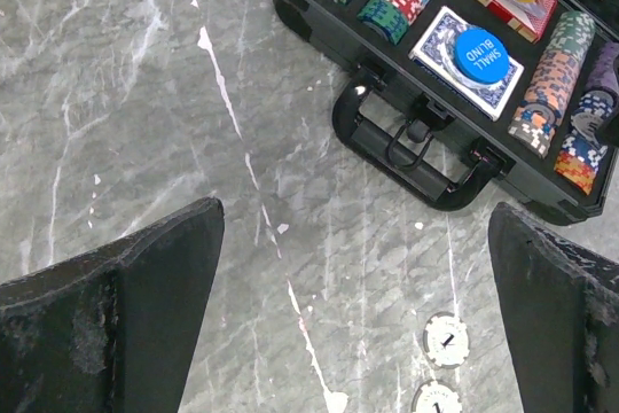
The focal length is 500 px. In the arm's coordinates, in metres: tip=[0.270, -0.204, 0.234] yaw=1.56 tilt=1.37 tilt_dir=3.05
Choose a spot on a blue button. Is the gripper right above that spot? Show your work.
Blue button: at (480, 52)
Spot straight below the gripper: (236, 311)
Error right in the image ≈ 0.155 m
Error up in the image ≈ 0.202 m
Image right, in the arm's axes = (cos(yaw), sin(yaw)) = (cos(1.56), sin(1.56)) = (0.011, 1.000)
Image up, in the arm's axes = (-sin(yaw), cos(yaw)) = (-1.000, 0.011)
Move = error right × image right + error up × image up = 0.155 × (0.011, 1.000) + 0.202 × (-1.000, 0.011) = (-0.200, 0.157) m
Goal = tip + move = (0.270, -0.204) + (-0.200, 0.157) = (0.070, -0.047) m
Length of the move = √((-0.200)² + 0.157²) = 0.254 m
Lined up (within 0.02 m)? 0.254 ≥ 0.02, so no
